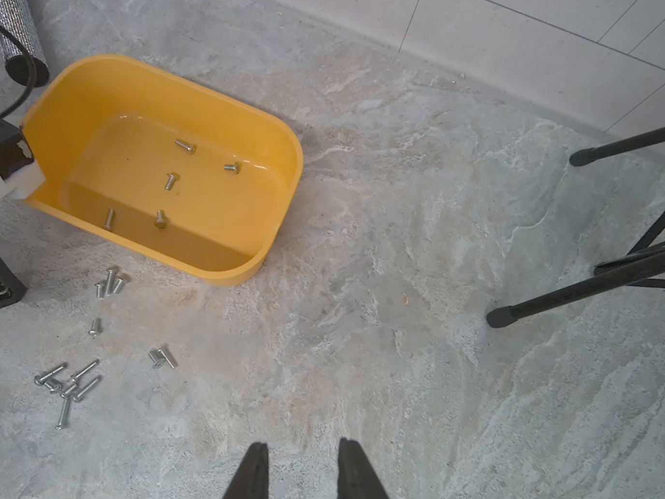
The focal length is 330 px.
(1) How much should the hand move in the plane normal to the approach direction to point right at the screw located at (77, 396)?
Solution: 20.1 centimeters left / 13.3 centimeters down.
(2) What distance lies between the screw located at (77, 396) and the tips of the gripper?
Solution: Approximately 28.2 centimeters.
